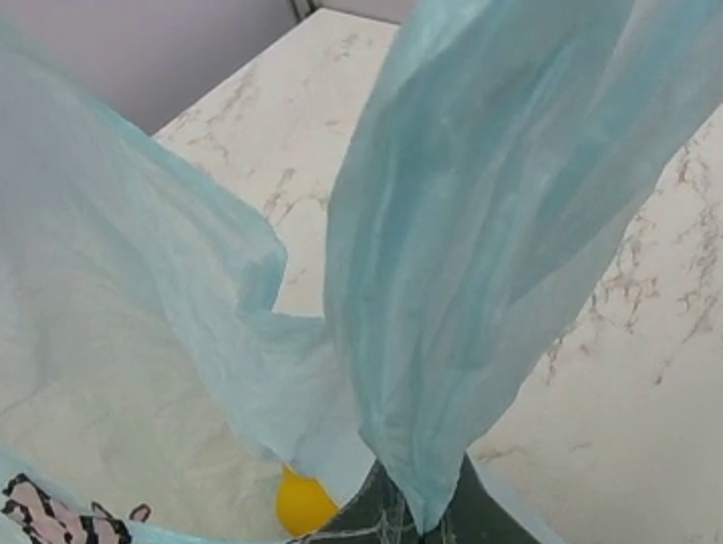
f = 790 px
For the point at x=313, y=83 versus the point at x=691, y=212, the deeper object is the point at x=313, y=83.
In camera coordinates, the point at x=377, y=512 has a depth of 10 centimeters.
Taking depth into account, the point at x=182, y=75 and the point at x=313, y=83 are 18 centimeters apart.
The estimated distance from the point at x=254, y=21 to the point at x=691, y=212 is 60 centimeters.
